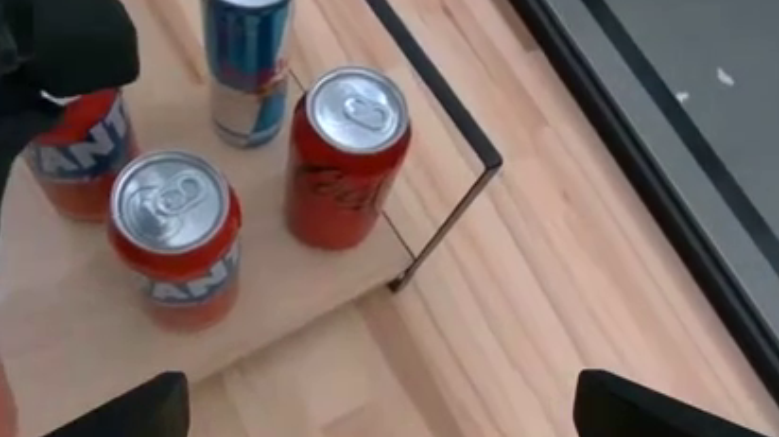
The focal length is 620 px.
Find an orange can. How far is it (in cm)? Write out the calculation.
Pixel: (78, 154)
Edge pixels: (36, 175), (134, 145)
Size in the image = √((134 − 36)² + (175 − 145)²) = 102 px
Actual size ≈ 5.6 cm
Depth = focal length × actual size / size in the image = 620 × 5.6 / 102 = 34.0 cm
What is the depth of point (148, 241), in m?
0.284
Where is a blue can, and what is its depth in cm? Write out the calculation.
Pixel: (250, 103)
Edge pixels: (207, 45), (286, 45)
Size in the image = 286 − 207 = 79 px
Actual size ≈ 4.7 cm
Depth = focal length × actual size / size in the image = 620 × 4.7 / 79 = 36.9 cm
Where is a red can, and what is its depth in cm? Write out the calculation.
Pixel: (350, 131)
Edge pixels: (291, 154), (401, 162)
Size in the image = √((401 − 291)² + (162 − 154)²) = 110 px
Actual size ≈ 6.0 cm
Depth = focal length × actual size / size in the image = 620 × 6.0 / 110 = 33.8 cm
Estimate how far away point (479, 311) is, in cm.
47.6
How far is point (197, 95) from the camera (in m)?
0.454
